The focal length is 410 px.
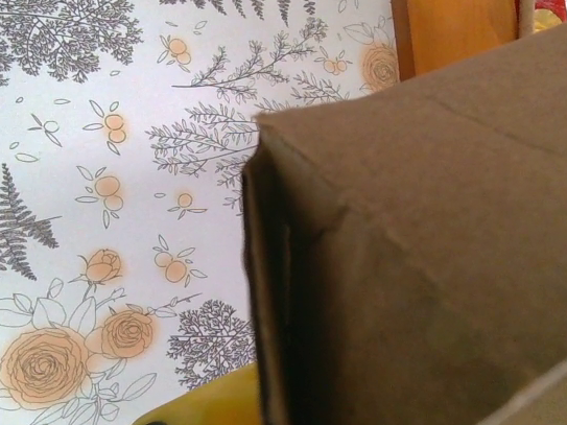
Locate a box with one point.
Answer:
(451,278)

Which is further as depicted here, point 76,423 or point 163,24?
point 163,24

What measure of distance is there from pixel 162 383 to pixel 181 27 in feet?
0.700

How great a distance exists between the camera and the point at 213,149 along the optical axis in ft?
0.839

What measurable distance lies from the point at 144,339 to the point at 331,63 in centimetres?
22.1

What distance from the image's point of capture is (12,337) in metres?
0.207

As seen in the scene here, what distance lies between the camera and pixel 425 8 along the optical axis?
30.9cm

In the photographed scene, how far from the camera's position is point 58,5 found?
0.232m

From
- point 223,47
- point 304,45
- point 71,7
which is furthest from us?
point 304,45

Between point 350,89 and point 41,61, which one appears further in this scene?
point 350,89

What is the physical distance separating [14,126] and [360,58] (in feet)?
0.746

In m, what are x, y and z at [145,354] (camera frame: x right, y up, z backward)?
(-0.078, -0.080, -0.229)

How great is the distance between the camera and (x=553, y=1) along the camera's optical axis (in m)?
0.384

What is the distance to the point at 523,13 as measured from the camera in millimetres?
344

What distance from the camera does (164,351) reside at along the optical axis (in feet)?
0.764

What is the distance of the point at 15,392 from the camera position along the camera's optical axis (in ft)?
0.674

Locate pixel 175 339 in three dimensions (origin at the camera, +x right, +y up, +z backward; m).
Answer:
(-0.062, -0.074, -0.236)

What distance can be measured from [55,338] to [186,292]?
0.070 meters
